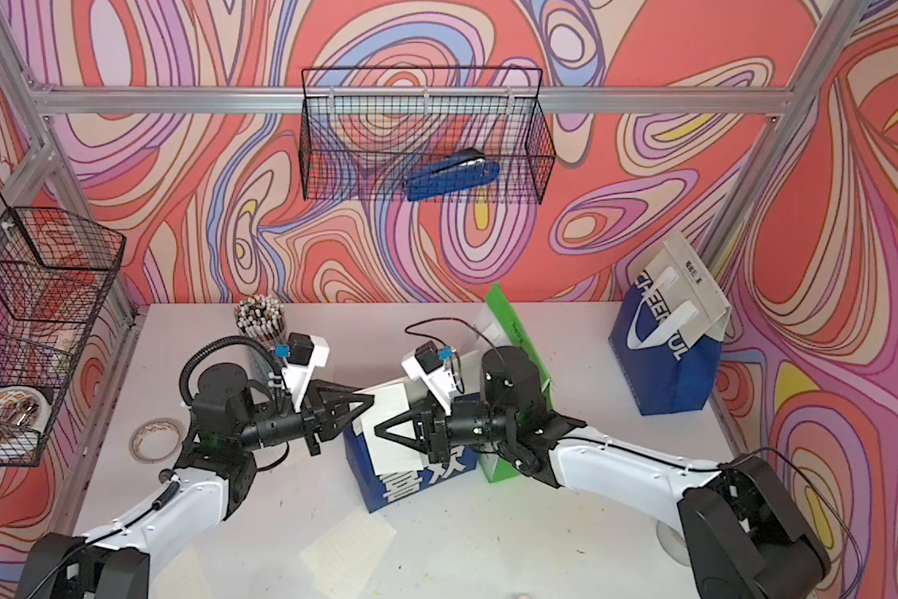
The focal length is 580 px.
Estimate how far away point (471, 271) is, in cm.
120.8
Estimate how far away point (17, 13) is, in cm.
82.3
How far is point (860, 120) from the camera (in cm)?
80.2
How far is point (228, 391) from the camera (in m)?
0.656
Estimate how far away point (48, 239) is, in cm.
98.4
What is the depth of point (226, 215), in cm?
109.4
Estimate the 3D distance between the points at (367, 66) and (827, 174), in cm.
70.1
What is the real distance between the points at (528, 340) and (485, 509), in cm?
29.9
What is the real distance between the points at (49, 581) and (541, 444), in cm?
49.7
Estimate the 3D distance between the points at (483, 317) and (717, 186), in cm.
53.0
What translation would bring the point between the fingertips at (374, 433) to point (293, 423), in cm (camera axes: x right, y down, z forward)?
-10.0, -2.2, -7.2
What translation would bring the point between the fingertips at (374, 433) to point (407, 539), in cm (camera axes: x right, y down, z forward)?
5.1, 18.0, 11.6
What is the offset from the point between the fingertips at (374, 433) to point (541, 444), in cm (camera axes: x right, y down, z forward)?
19.3, -0.3, -12.9
